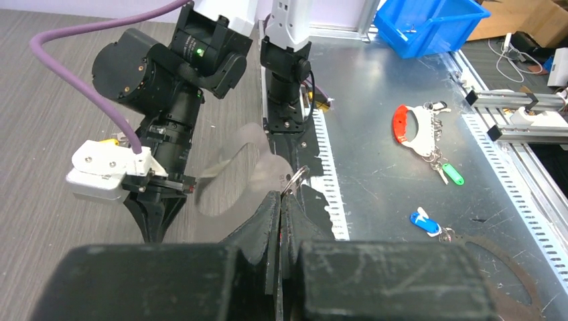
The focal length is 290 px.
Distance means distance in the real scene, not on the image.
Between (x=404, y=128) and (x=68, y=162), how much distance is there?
632mm

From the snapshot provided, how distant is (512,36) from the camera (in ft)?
8.617

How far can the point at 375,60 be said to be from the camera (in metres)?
0.757

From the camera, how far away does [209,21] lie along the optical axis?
311 millimetres

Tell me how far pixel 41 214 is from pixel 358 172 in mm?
510

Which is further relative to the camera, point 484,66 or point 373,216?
point 484,66

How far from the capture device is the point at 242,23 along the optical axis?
0.310 m

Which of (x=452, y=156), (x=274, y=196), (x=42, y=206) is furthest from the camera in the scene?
(x=452, y=156)

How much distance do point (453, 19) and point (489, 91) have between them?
0.200m

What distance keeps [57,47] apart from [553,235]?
1058 mm

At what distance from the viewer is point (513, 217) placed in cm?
52.0

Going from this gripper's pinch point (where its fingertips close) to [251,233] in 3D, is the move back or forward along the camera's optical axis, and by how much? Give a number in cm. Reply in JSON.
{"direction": "back", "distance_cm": 6.1}

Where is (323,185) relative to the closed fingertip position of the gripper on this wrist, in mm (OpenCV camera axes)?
(72, 23, 360)

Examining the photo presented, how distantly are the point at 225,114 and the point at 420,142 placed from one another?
0.403m

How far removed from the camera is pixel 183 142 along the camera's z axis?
0.324 metres

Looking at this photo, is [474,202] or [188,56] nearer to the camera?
[188,56]

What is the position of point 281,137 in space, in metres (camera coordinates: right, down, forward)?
(-0.004, -0.048, 0.562)

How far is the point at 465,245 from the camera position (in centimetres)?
47.4

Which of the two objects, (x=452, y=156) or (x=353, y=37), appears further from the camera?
(x=353, y=37)

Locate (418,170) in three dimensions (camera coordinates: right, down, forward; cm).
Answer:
(26.1, 1.6, 55.6)

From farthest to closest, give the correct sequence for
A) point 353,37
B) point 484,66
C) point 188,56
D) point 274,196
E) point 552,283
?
point 484,66
point 353,37
point 552,283
point 188,56
point 274,196

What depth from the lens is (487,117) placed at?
67.8 cm

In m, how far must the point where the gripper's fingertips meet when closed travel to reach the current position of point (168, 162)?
0.202

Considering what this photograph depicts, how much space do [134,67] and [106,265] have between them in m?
0.264

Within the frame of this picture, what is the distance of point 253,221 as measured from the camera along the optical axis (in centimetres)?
10.2

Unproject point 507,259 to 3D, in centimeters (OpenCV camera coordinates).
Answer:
(36.7, 16.0, 46.9)

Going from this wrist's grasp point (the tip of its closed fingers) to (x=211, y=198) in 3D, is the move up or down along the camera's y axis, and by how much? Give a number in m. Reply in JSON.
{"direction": "down", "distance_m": 0.041}
